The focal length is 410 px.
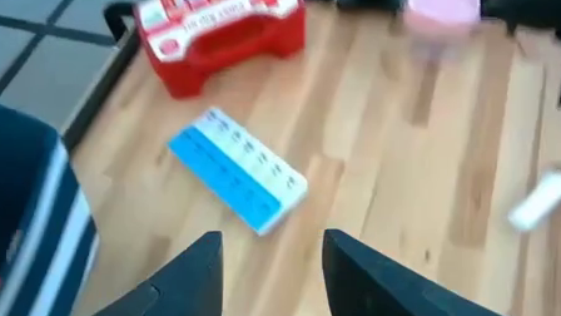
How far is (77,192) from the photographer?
38.7 centimetres

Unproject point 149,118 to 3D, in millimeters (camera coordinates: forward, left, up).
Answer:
(630, 208, 62)

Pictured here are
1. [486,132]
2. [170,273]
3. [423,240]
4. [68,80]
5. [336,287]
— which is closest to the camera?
[170,273]

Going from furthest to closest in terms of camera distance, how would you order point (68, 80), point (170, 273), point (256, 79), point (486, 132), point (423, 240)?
point (68, 80)
point (256, 79)
point (486, 132)
point (423, 240)
point (170, 273)

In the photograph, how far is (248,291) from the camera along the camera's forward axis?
478mm

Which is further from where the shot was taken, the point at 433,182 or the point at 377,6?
the point at 377,6

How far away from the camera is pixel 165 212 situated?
1.776 feet

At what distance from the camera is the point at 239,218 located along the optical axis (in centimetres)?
52.7

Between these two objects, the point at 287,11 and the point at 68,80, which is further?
the point at 68,80

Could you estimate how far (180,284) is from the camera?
0.233ft

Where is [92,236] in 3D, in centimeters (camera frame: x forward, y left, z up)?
(47.6, 23.3, -9.7)

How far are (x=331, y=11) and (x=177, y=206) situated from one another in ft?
1.376

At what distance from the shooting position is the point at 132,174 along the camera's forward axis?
0.578m

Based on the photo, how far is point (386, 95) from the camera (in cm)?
60.8

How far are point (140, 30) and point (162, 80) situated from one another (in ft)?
0.287

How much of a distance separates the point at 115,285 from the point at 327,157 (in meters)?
0.326

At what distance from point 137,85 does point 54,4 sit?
2.001 m

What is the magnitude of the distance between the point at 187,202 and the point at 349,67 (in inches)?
12.67

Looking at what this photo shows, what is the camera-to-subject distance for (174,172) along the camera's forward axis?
574 mm

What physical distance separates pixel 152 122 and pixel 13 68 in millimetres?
1836

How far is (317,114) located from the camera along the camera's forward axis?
1.976 ft

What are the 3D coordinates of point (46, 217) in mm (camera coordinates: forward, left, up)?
(317, 195, -49)
